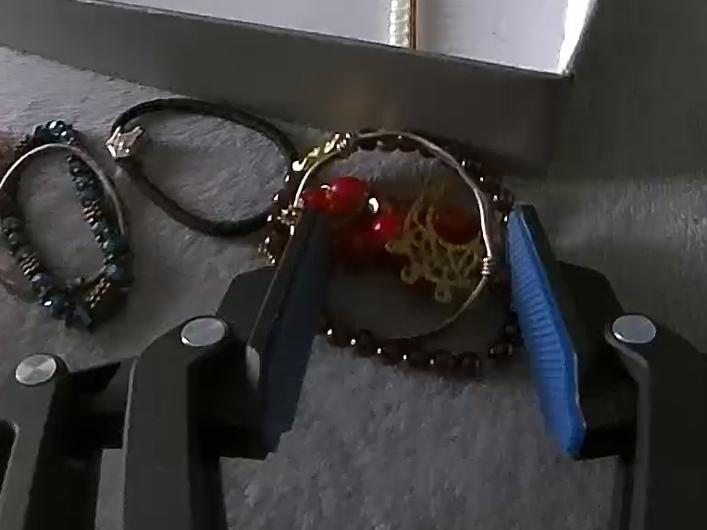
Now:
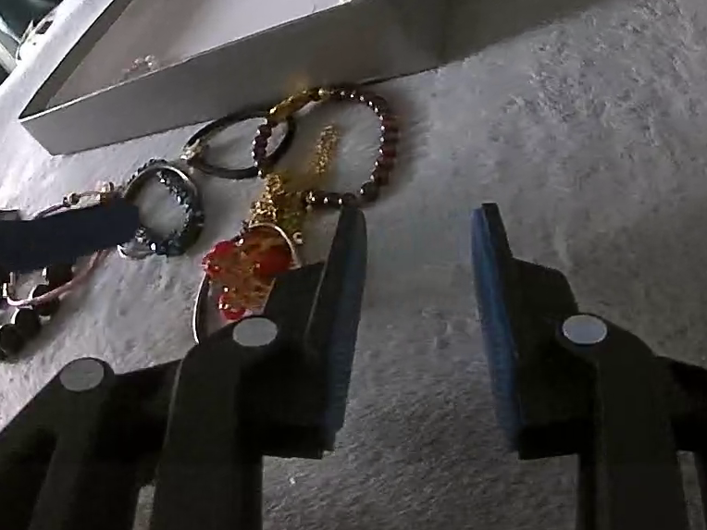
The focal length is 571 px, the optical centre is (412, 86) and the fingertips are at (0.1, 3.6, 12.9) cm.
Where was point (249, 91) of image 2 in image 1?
[230, 82]
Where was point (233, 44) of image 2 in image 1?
[225, 24]
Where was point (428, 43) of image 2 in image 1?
[536, 129]
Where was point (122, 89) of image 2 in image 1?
[40, 1]
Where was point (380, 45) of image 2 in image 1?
[479, 115]
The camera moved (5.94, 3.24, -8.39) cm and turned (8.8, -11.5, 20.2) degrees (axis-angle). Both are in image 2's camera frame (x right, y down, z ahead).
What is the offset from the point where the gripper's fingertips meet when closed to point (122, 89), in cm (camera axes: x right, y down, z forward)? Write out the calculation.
Match in image 1: (40, 1)
Lens distortion: noticeable, but triangulation still works here
With the camera's turn undone = (40, 1) rotated by (-8.8, 11.5, -20.2) degrees = (192, 194)
Disparity in y = 194 - 89 = 105 px
Pixels from centre = 194 - 86 = 108 px
Depth = (focal length × move down - pixels from centre × move ahead) / disparity = (571 × 3.24 - 108 × (-8.39)) / 105 = (1850.04 - (-906.12)) / 105 = 2756.16 / 105 = 26.2 cm
Right of the camera ≈ -14.6 cm
Down from the camera ≈ 0.1 cm
From the fingertips = (right, down, depth) - fingertips = (-14.6, 0.1, 26.2) - (0.1, 3.6, 12.9) = (-14.7, -3.5, 13.3) cm
Between the fingers? no
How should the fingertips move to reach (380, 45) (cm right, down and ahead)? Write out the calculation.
Match in image 1: (479, 115)
Lens distortion: small
With the camera's turn undone = (479, 115) rotated by (-8.8, 11.5, -20.2) degrees = (622, 158)
Disparity in x = 622 - 380 = 242 px
Pixels from centre = 622 - 412 = 210 px
Depth = (focal length × move right - pixels from centre × move ahead) / disparity = (571 × 5.94 - 210 × (-8.39)) / 242 = (3391.74 - (-1761.9)) / 242 = 5153.64 / 242 = 21.3 cm
Right of the camera = (x - centre x) × depth / focal length = (380 - 412) × 21.3 / 571 = -1.2 cm
Down from the camera = (y - centre y) × depth / focal length = (45 - 86) × 21.3 / 571 = -1.5 cm
From the fingertips = (right, down, depth) - fingertips = (-1.2, -1.5, 21.3) - (0.1, 3.6, 12.9) = (-1.3, -5.1, 8.4) cm
Between the fingers? no
